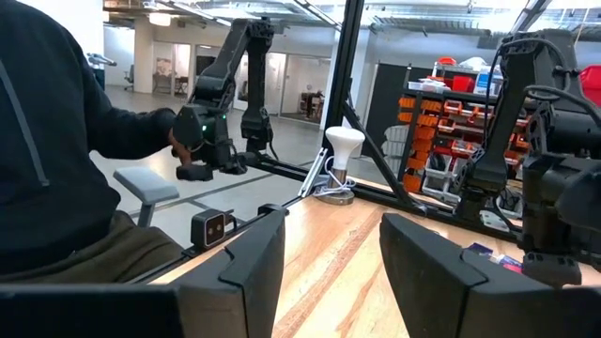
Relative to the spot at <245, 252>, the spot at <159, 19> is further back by 16.4 feet.
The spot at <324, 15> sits 16.3 feet from the camera.
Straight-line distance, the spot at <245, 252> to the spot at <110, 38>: 20.5 feet.
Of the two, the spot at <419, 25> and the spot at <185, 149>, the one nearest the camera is the spot at <185, 149>.
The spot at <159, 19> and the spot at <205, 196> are 12.8 feet apart.
